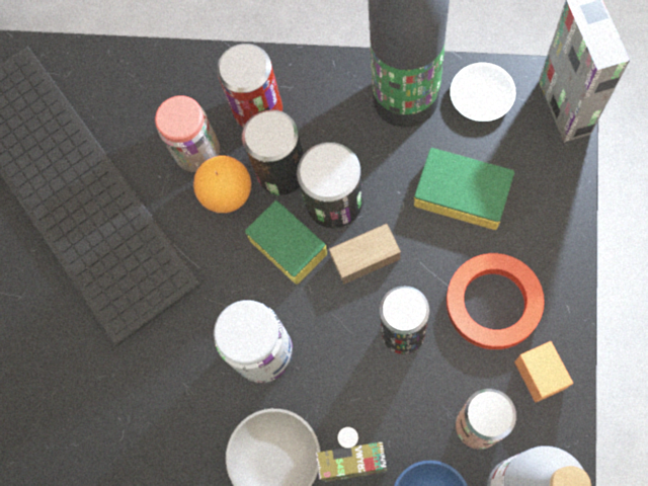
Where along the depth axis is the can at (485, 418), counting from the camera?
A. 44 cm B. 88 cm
B. 88 cm
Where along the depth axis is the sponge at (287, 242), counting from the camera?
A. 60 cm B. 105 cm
B. 105 cm
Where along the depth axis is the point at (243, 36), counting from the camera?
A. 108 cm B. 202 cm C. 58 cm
B. 202 cm
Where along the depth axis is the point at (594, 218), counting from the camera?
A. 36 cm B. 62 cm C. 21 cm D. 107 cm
D. 107 cm
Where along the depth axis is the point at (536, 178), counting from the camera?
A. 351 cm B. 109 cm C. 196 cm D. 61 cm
B. 109 cm
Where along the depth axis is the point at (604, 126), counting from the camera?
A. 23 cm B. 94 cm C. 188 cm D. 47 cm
C. 188 cm
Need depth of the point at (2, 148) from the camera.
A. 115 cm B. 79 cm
A. 115 cm
